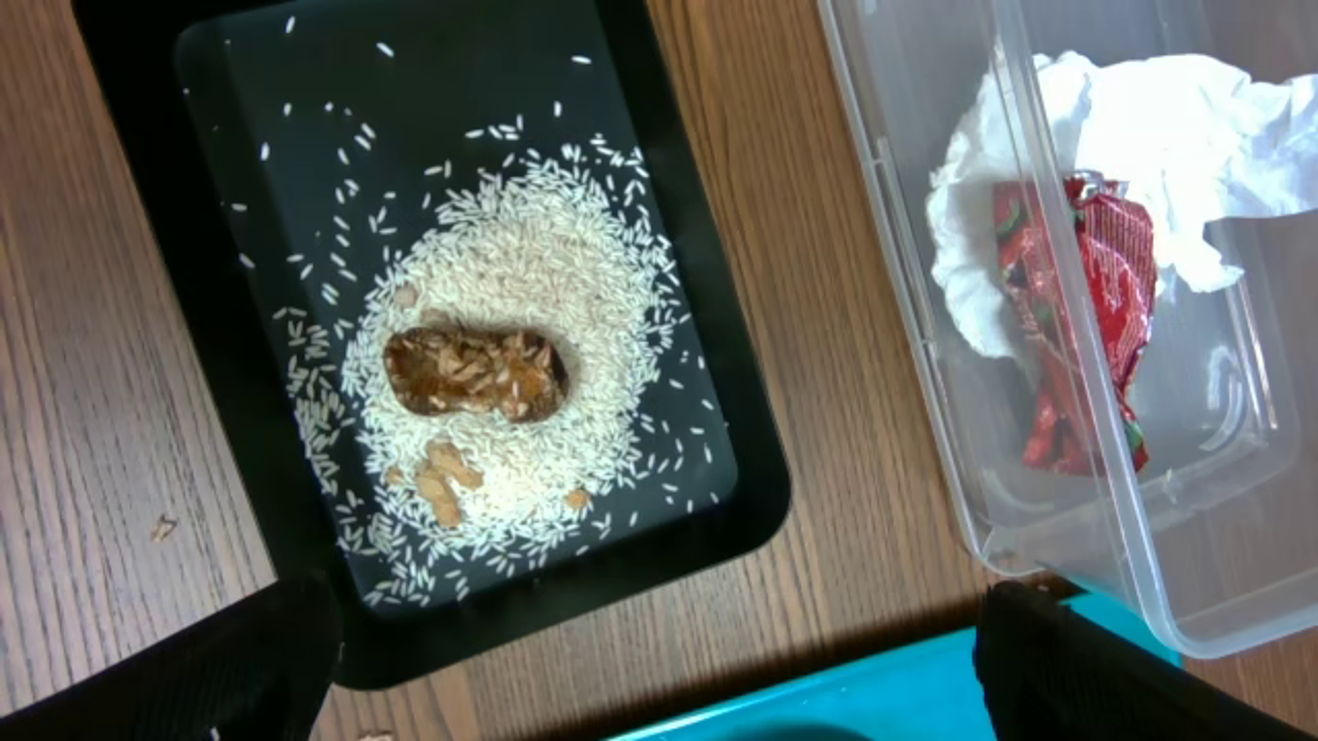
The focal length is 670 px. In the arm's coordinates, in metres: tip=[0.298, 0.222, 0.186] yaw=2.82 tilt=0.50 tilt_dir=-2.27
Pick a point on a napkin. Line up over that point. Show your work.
Napkin: at (1154, 103)
Where the gripper would land: (568, 455)
Error right in the image ≈ 0.255 m
Error up in the image ≈ 0.156 m
Image right, in the arm's axes = (cos(yaw), sin(yaw)) = (cos(2.82), sin(2.82)) = (-0.949, 0.316)
Image up, in the arm's axes = (-sin(yaw), cos(yaw)) = (-0.316, -0.949)
Move = error right × image right + error up × image up = 0.255 × (-0.949, 0.316) + 0.156 × (-0.316, -0.949) = (-0.291, -0.067) m
Target = tip + move = (0.298, 0.222) + (-0.291, -0.067) = (0.007, 0.155) m
Length of the move = √((-0.291)² + (-0.067)²) = 0.299 m
Lined up before the move (within 0.02 m)? 0.299 ≥ 0.02, so no
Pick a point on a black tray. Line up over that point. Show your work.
Black tray: at (690, 513)
Where the gripper would land: (568, 455)
Error right in the image ≈ 0.053 m
Error up in the image ≈ -0.026 m
Image right, in the arm's axes = (cos(yaw), sin(yaw)) = (cos(2.82), sin(2.82)) = (-0.949, 0.316)
Image up, in the arm's axes = (-sin(yaw), cos(yaw)) = (-0.316, -0.949)
Move = error right × image right + error up × image up = 0.053 × (-0.949, 0.316) + (-0.026) × (-0.316, -0.949) = (-0.042, 0.041) m
Target = tip + move = (0.298, 0.222) + (-0.042, 0.041) = (0.256, 0.263) m
Length of the move = √((-0.042)² + 0.041²) = 0.059 m
Lined up before the move (within 0.02 m)? 0.059 ≥ 0.02, so no
